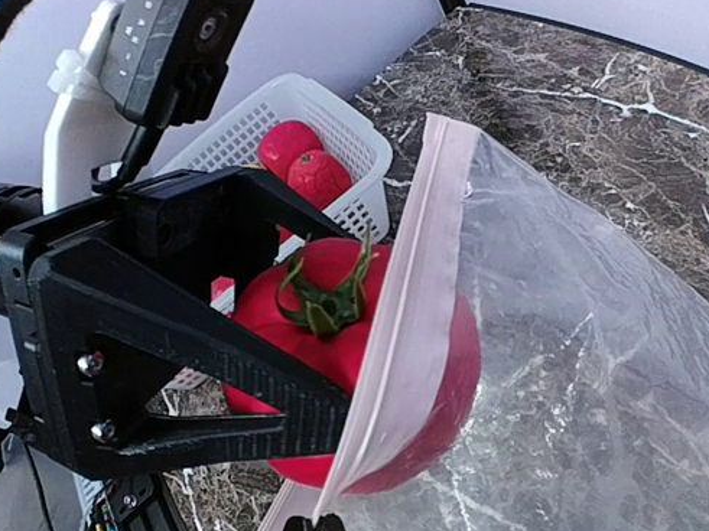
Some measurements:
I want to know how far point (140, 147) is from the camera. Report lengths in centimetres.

About 13.7 centimetres.

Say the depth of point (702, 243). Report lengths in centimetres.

Maybe 34.0 centimetres.

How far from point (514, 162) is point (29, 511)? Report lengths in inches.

roughly 28.7 inches

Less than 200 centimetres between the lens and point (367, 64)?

yes

